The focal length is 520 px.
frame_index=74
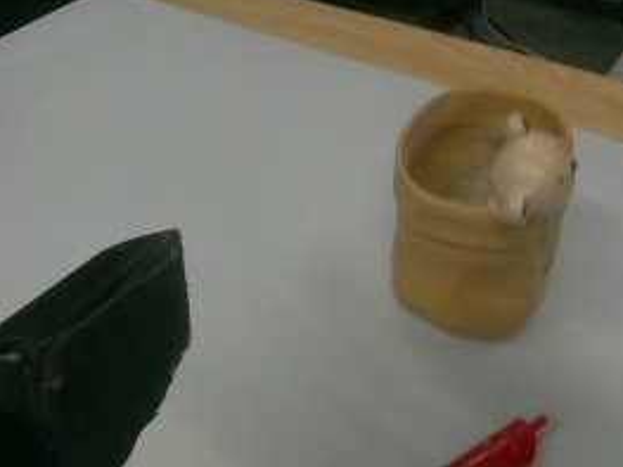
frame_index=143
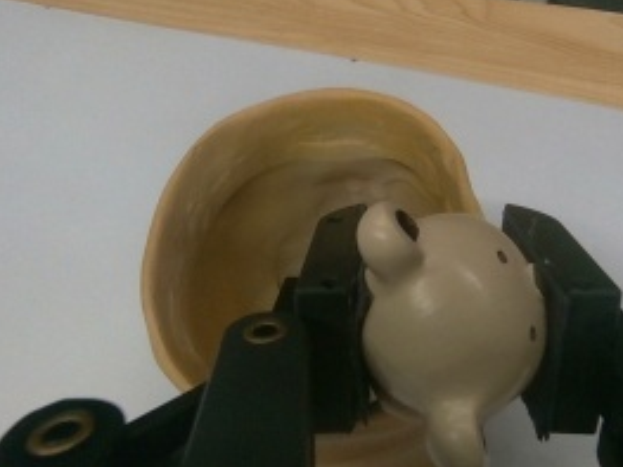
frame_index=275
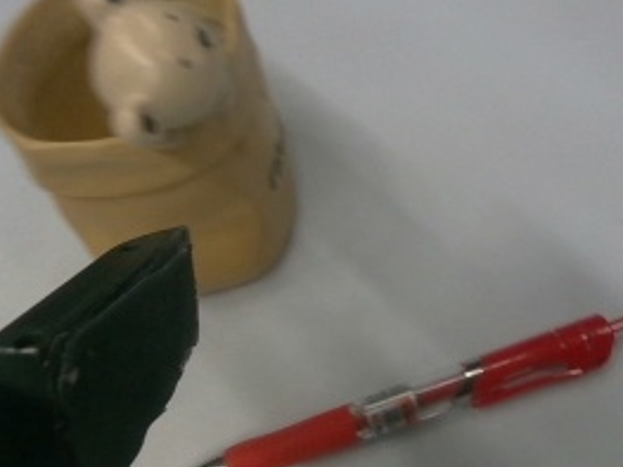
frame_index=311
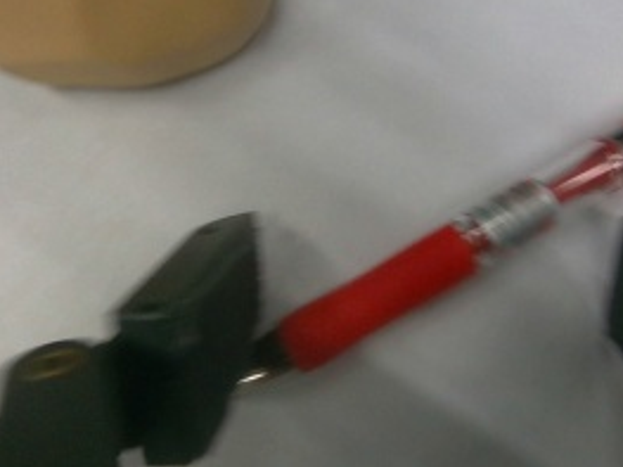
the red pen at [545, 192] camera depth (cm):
9.9
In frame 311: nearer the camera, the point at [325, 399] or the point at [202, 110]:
point at [325, 399]
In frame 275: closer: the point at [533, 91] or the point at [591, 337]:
point at [591, 337]
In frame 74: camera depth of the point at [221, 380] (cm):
23.5
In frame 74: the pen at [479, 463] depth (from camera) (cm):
18.4
